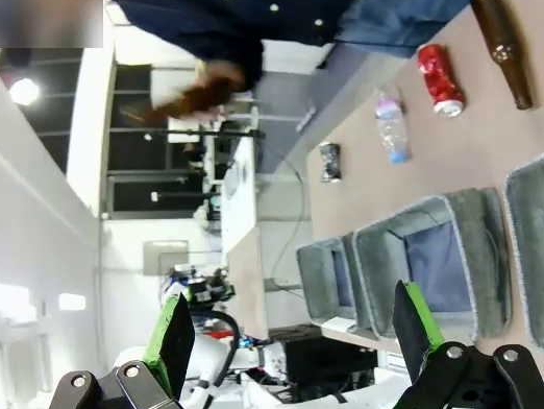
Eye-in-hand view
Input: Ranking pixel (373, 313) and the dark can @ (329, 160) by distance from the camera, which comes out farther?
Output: The dark can @ (329, 160)
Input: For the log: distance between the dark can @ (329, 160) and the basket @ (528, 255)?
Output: Approximately 0.69 metres
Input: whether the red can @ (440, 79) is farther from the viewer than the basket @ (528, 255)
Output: Yes
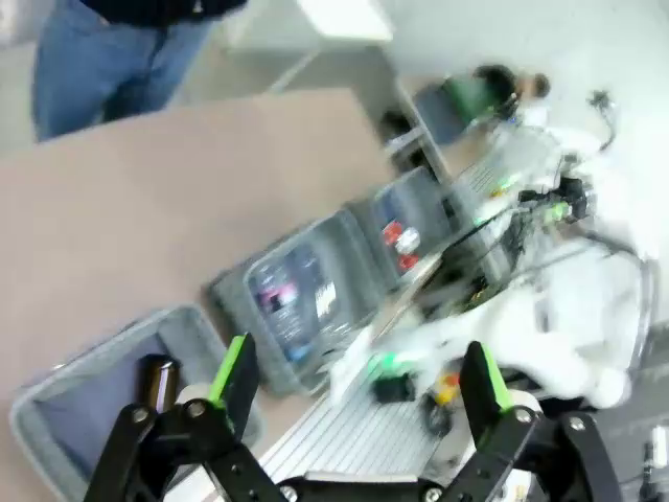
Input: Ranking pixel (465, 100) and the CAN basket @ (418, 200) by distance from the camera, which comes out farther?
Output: Pixel (465, 100)
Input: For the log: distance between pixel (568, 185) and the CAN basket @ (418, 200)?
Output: Approximately 0.46 metres
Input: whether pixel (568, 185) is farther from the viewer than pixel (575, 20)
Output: No
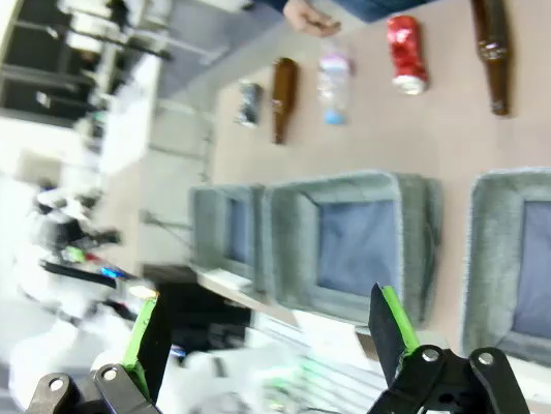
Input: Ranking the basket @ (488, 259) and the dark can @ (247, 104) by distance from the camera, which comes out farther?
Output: The dark can
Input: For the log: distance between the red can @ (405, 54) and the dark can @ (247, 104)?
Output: Approximately 0.47 metres
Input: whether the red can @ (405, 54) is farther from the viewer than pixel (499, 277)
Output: Yes
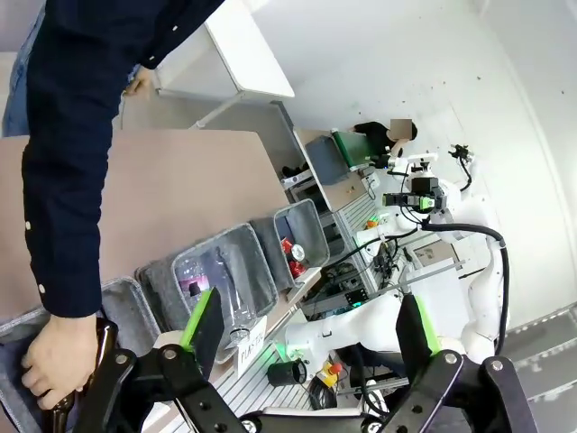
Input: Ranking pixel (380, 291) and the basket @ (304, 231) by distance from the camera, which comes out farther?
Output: Pixel (380, 291)
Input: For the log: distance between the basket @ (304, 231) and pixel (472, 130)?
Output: Approximately 3.32 metres
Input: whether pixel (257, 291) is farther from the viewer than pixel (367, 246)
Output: No
